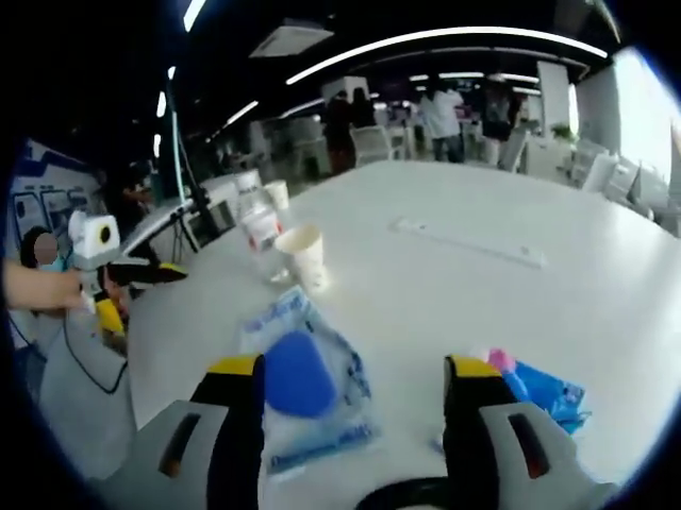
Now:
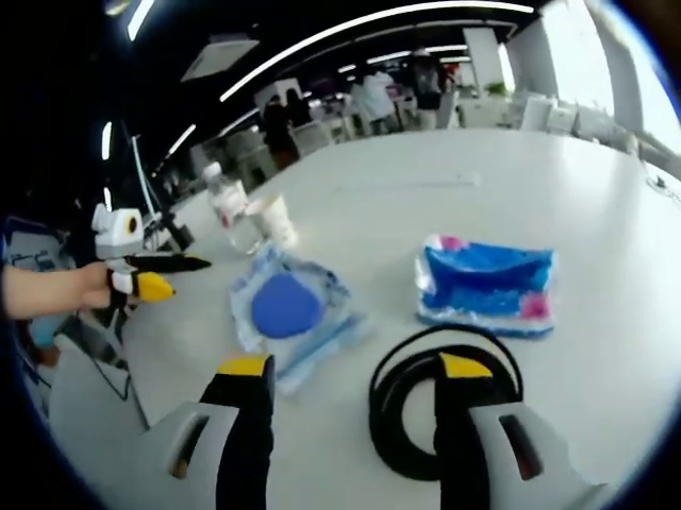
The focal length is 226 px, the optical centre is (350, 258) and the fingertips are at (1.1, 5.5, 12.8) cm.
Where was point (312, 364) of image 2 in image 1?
[308, 467]
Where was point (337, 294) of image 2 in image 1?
[357, 389]
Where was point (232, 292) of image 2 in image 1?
[244, 331]
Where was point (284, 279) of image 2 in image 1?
[304, 341]
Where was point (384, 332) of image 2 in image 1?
[395, 454]
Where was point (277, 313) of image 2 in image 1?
[287, 383]
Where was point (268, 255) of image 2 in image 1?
[292, 303]
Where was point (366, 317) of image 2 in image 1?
[381, 432]
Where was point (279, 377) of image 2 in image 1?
[272, 464]
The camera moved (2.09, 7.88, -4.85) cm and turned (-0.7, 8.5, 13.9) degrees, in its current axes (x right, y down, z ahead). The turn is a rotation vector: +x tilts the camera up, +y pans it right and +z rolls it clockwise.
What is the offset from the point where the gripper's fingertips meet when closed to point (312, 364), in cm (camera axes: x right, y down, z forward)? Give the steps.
Same point in image 1: (308, 467)
Lens distortion: too large to triangulate
Estimated depth ≈ 16.2 cm
Right of the camera ≈ -3.1 cm
Down from the camera ≈ 8.3 cm
Offset = (right, down, depth) − fingertips = (-3.1, 8.3, 16.2) − (1.1, 5.5, 12.8) = (-4.2, 2.8, 3.4) cm
Between the fingers? no
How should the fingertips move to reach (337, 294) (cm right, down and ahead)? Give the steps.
Same point in image 1: (357, 389)
Lens distortion: too large to triangulate
Estimated depth ≈ 23.2 cm
Right of the camera = (x − centre x) × depth ÷ focal length = (337 − 350) × 23.2 ÷ 226 = -1.3 cm
Down from the camera = (y − centre y) × depth ÷ focal length = (294 − 258) × 23.2 ÷ 226 = 3.7 cm
Offset = (right, down, depth) − fingertips = (-1.3, 3.7, 23.2) − (1.1, 5.5, 12.8) = (-2.4, -1.8, 10.4) cm
Between the fingers? no
